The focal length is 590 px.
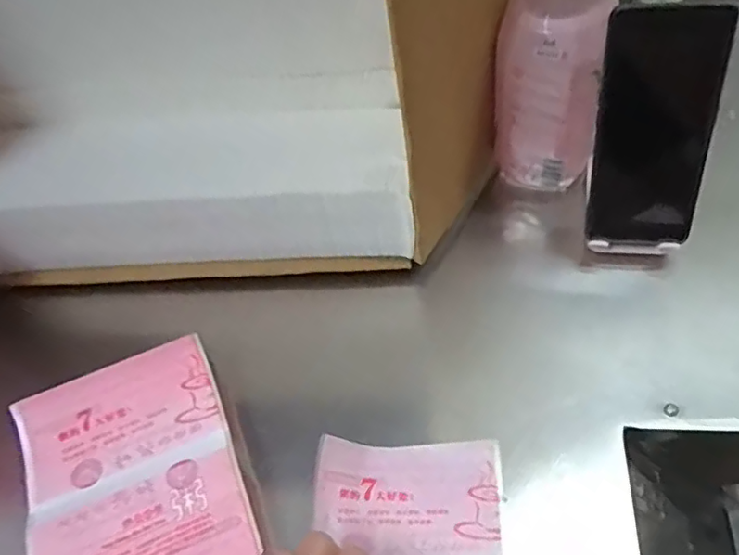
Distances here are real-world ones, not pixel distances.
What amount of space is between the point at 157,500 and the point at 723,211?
0.464 m

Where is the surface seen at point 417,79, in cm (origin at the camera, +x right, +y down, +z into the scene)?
(3.0, -11.6, 35.8)

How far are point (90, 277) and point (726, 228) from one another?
509 millimetres

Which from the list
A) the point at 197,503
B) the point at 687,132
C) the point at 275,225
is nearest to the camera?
the point at 197,503

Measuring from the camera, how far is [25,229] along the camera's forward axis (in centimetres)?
47.2

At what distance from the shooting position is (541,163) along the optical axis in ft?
1.603

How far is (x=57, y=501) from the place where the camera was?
371mm

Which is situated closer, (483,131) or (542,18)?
(542,18)

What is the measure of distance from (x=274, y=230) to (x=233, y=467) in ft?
0.593

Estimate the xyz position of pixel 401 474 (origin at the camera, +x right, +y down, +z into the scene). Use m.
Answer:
(0.021, 0.128, 0.371)

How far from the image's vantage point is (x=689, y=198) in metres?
0.414

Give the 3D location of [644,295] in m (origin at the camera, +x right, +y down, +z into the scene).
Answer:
(0.214, 0.014, 0.440)

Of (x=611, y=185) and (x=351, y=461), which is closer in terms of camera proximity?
(x=351, y=461)

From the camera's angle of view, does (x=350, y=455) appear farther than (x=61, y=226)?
No

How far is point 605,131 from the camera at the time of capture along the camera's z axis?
0.406 meters

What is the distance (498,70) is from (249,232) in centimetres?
22.5

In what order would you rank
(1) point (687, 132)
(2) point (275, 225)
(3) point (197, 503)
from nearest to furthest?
1. (3) point (197, 503)
2. (1) point (687, 132)
3. (2) point (275, 225)

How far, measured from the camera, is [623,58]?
0.382 metres

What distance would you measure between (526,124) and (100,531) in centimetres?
40.6

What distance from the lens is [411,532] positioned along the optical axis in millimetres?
349

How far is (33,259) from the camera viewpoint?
500 mm

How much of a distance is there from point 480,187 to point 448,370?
0.550ft

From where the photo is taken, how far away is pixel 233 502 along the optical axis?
0.351 meters
